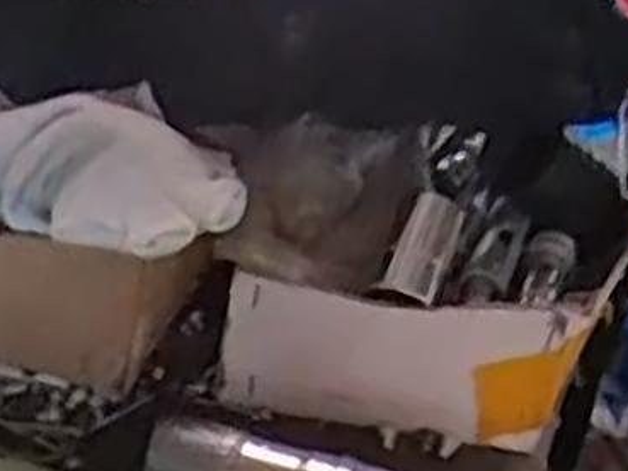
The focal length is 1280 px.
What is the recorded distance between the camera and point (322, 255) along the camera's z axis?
453 mm

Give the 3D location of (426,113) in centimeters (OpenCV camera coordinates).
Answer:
(4.5, -4.9, 52.5)

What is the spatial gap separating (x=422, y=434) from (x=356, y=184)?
0.095 m

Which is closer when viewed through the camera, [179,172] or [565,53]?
[179,172]

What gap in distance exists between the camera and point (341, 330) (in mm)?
447

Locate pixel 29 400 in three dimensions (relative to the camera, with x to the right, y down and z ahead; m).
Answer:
(-0.103, 0.060, 0.457)

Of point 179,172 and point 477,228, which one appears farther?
point 477,228

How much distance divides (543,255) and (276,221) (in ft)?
0.360

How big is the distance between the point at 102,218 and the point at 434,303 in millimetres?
116

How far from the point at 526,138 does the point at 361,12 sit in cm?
8.5

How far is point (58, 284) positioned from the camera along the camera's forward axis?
43.7 cm

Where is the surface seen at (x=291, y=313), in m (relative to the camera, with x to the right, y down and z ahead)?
(-0.008, 0.027, 0.444)

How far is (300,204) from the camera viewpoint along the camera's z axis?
18.23 inches

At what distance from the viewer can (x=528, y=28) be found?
475mm

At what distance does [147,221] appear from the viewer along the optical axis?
410 millimetres

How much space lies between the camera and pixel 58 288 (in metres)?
0.438

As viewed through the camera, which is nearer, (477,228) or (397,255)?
(397,255)

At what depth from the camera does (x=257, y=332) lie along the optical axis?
0.452 m

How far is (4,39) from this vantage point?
0.487 metres

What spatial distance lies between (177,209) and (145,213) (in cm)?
1.1

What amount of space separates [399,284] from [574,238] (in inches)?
4.01
